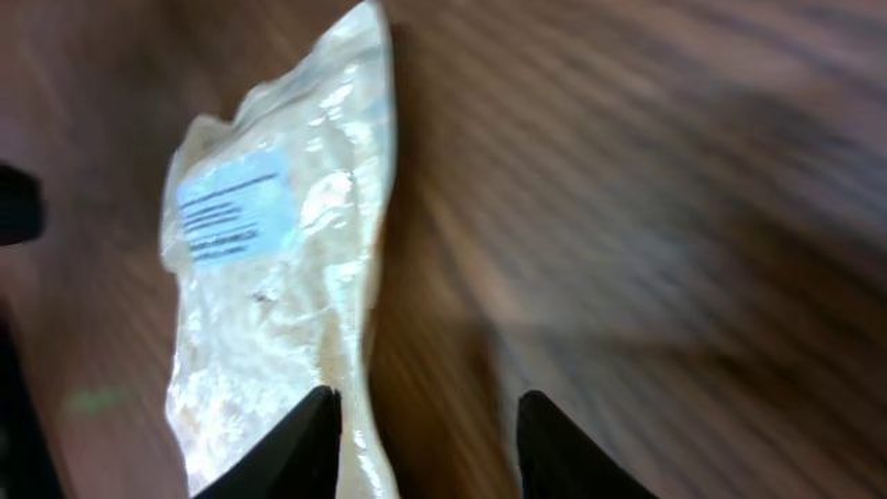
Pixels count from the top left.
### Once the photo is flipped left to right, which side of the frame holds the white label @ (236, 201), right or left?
Right

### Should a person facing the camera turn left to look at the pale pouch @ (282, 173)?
No

